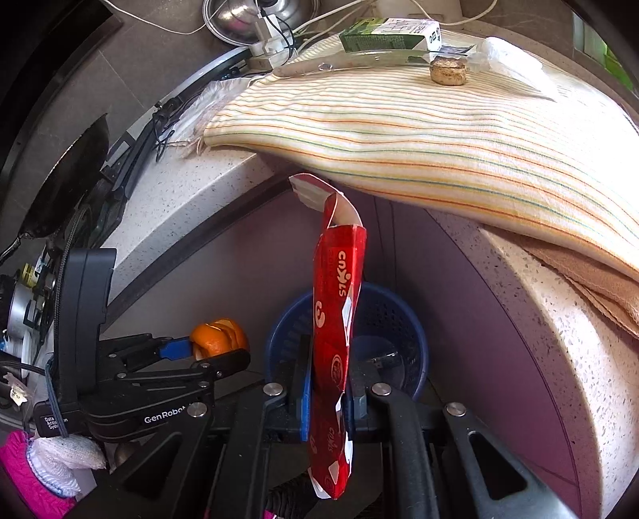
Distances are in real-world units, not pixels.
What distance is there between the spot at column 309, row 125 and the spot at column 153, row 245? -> roughly 19 centimetres
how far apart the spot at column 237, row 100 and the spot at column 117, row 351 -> roughly 26 centimetres
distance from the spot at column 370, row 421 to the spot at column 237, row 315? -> roughly 39 centimetres
